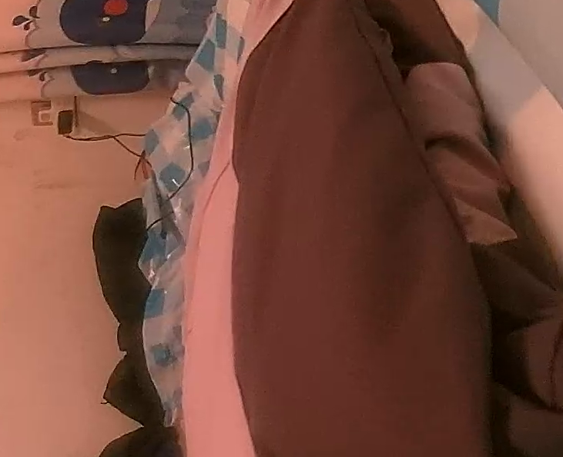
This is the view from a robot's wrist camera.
(1) Which is farther from the spot the photo was taken from, pixel (141, 138) or pixel (182, 75)? Tell me briefly.
Solution: My answer is pixel (141, 138).
(2) Which is farther from the spot the photo was taken from, pixel (183, 115) or pixel (97, 298)? Tell me briefly.
Solution: My answer is pixel (97, 298).
(3) Which is farther from the spot the photo was taken from, pixel (149, 101) or pixel (50, 13)? Tell me briefly.
Solution: My answer is pixel (149, 101).
